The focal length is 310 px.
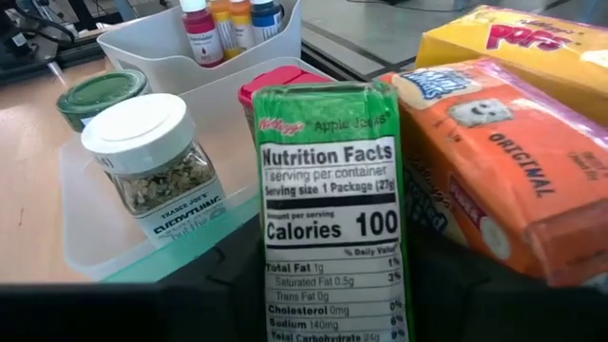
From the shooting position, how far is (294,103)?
0.077m

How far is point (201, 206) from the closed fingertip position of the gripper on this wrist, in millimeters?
70

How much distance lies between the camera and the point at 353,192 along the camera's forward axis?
7.3 centimetres

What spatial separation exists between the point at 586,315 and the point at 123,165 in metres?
0.137

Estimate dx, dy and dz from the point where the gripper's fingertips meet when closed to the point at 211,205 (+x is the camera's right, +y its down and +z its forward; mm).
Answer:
(-55, -1, 41)

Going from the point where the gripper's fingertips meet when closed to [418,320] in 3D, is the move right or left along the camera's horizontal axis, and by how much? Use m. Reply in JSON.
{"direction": "right", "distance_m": 0.020}

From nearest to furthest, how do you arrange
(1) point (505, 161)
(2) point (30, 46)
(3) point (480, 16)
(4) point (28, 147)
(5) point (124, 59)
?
1. (1) point (505, 161)
2. (3) point (480, 16)
3. (5) point (124, 59)
4. (4) point (28, 147)
5. (2) point (30, 46)

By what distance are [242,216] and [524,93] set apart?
4.58 inches

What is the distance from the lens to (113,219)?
237mm

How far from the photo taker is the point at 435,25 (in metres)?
2.673

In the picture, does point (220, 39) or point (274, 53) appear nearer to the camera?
point (274, 53)

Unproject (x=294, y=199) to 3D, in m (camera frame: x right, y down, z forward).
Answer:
(-0.002, 0.007, 0.074)

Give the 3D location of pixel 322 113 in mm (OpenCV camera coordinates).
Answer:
(5, -14, 76)

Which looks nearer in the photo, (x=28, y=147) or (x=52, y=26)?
(x=28, y=147)

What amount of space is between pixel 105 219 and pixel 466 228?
25.6 cm

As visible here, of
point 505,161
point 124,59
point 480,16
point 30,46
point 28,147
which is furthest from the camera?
point 30,46

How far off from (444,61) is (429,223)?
0.230 ft

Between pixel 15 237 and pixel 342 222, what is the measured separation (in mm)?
287

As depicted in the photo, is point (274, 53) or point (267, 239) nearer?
point (267, 239)

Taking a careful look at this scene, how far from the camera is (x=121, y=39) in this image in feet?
1.102

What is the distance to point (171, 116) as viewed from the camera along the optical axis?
131 mm

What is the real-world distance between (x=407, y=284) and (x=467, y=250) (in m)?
0.017

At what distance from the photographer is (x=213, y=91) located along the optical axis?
280mm

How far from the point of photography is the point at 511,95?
0.081m

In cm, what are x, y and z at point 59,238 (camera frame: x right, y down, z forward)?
(-18.5, 5.3, 23.2)

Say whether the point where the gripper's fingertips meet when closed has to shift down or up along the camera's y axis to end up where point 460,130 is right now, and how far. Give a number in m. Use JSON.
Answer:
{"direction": "up", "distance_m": 0.028}

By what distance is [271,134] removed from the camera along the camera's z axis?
7.6 centimetres
